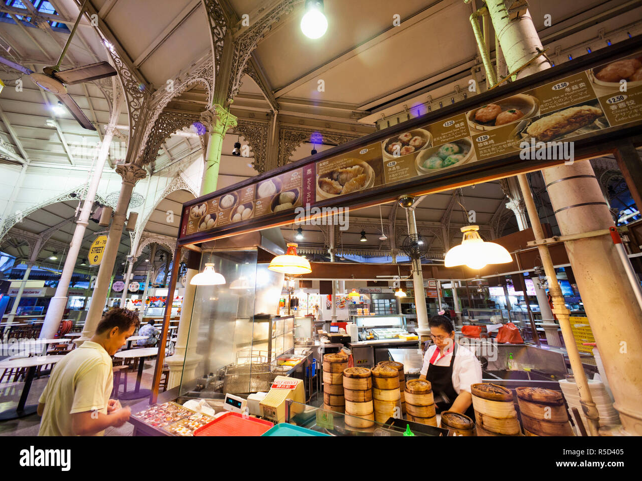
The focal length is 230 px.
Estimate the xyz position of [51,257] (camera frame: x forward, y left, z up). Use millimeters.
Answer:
(19318, 22373, -1411)

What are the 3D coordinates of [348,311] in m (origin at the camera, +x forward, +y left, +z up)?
(11.35, -1.33, -3.47)

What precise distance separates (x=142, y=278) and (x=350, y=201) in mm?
31385

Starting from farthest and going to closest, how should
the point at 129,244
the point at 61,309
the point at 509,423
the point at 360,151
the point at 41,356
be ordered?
the point at 129,244, the point at 61,309, the point at 41,356, the point at 360,151, the point at 509,423

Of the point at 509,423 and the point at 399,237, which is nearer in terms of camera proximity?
the point at 509,423

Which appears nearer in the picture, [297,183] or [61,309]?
[297,183]

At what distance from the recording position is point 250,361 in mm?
3399

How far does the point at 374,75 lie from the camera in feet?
19.2

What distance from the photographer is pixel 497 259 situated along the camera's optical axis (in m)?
2.31

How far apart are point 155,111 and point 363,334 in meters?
9.77

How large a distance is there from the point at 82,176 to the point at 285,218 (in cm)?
1775

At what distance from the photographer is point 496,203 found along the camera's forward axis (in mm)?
13057

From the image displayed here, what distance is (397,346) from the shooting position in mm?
7982

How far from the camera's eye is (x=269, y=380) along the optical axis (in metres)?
3.22

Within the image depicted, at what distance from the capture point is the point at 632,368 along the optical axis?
4.56 ft

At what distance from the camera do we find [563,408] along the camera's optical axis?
131cm

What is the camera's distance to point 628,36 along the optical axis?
4.74 meters

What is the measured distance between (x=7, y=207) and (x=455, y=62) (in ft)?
68.8

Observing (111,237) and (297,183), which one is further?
(111,237)

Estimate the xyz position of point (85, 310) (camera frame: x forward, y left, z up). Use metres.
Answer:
(15.84, 16.03, -4.76)

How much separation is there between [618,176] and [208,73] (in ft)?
49.1

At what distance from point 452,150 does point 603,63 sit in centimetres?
88

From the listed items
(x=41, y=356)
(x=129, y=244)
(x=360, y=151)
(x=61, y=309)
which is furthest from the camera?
(x=129, y=244)
